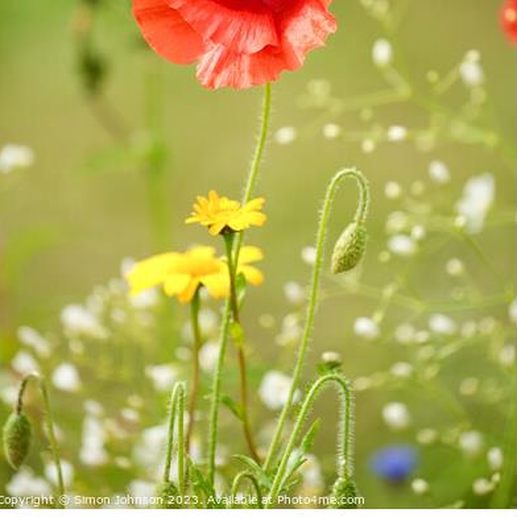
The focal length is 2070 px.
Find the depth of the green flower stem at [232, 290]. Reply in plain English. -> 634 mm or so.
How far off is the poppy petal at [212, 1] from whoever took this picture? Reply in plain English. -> The poppy petal at [212, 1] sits about 633 mm away.
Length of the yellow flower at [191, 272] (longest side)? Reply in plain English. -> About 41 mm.
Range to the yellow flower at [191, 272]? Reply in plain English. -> Estimated at 648 mm.
